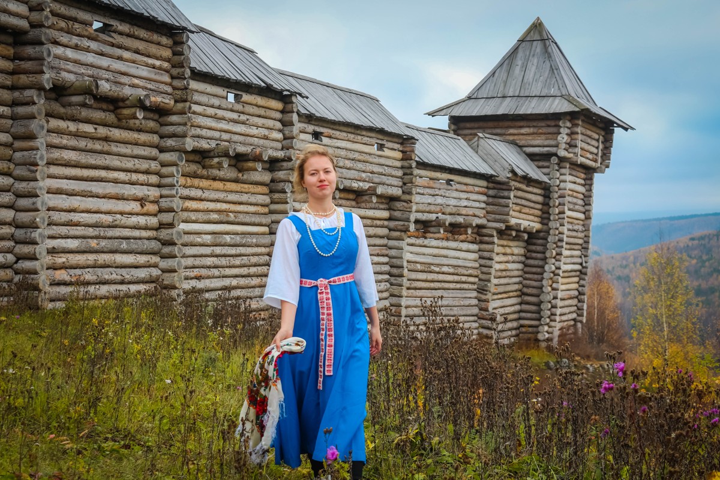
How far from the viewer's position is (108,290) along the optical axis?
9.93 metres

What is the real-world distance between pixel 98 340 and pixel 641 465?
177 inches

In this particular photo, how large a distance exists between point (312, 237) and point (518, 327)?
19.4 m

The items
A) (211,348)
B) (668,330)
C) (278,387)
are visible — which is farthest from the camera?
(668,330)

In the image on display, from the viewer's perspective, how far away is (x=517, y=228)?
20.6m

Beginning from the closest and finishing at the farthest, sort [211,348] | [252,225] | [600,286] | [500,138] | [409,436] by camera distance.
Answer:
[409,436] → [211,348] → [252,225] → [500,138] → [600,286]

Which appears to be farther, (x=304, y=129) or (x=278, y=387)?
(x=304, y=129)

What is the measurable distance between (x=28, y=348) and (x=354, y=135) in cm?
965

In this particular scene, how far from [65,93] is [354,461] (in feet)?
24.1

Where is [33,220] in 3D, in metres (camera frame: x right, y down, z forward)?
(-4.16, -0.25, 8.95)

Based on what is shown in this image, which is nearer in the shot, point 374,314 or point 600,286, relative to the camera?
point 374,314

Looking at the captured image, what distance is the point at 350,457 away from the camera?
3.72 m

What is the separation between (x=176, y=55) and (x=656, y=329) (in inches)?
1445

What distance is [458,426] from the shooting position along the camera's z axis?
199 inches

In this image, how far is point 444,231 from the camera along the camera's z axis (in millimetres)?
18906

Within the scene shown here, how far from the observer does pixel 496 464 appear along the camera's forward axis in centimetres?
470

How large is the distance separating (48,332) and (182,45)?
5.78 metres

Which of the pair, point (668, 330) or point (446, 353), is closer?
point (446, 353)

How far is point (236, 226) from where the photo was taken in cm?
1261

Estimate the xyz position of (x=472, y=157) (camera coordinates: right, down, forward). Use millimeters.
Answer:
(3166, -2322, 19797)

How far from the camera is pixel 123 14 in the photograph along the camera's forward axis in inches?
396

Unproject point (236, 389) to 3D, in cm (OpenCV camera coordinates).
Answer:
(-108, 131, 614)

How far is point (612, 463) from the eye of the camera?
4.41m
